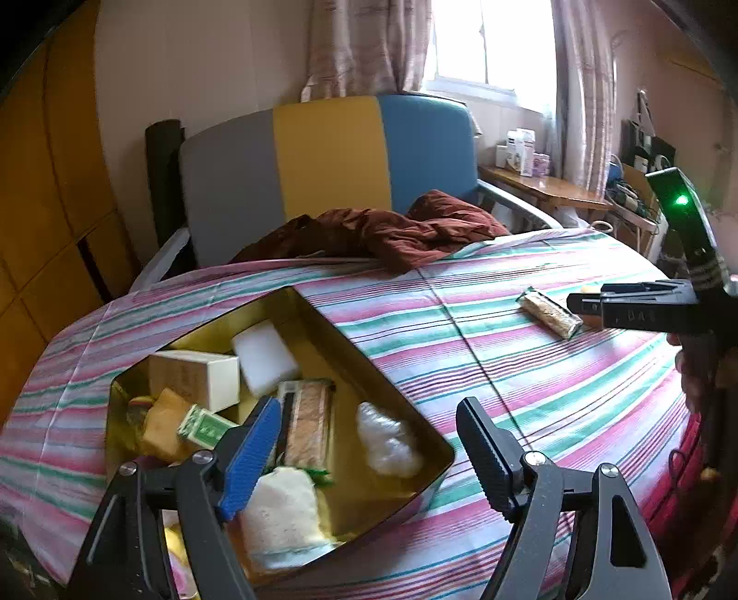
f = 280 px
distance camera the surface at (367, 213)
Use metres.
Maybe 0.440 m.

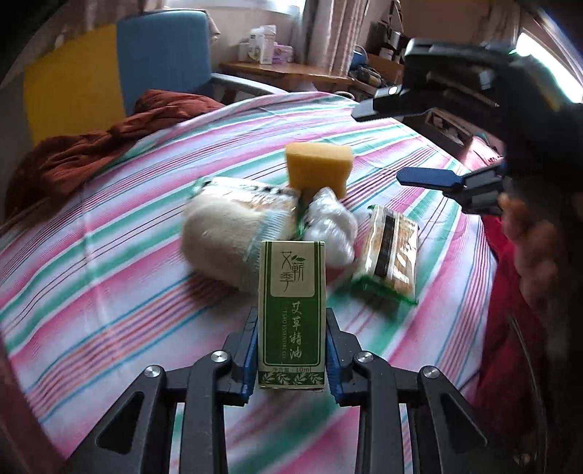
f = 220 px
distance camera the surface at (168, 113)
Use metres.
Maybe 0.264 m.

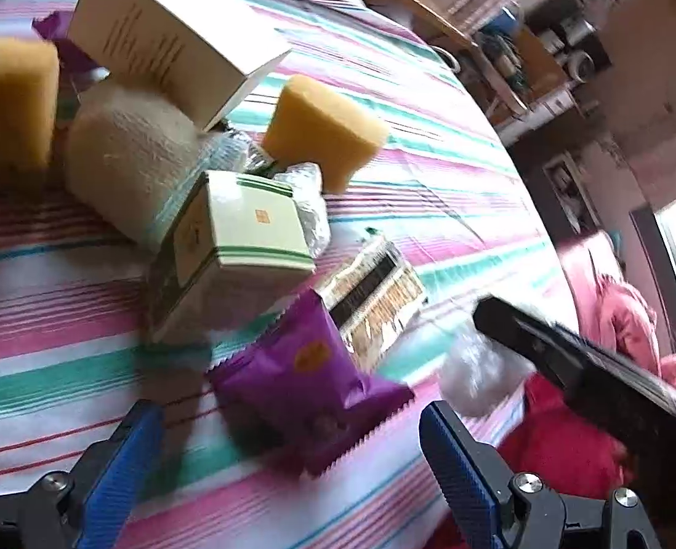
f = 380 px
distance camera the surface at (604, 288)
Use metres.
Maybe 0.977 m.

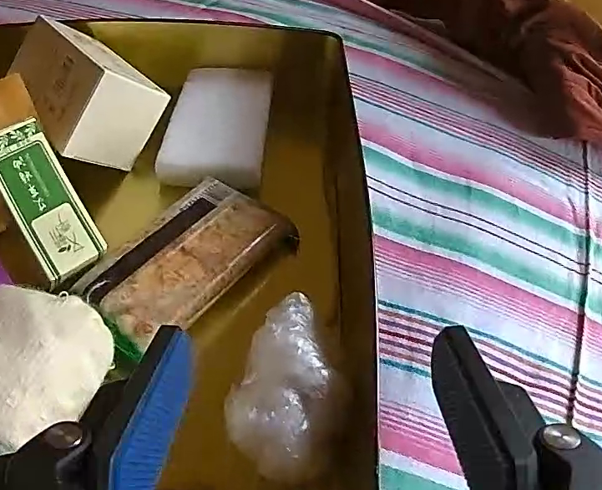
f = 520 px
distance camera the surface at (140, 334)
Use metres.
Maybe 0.192 m.

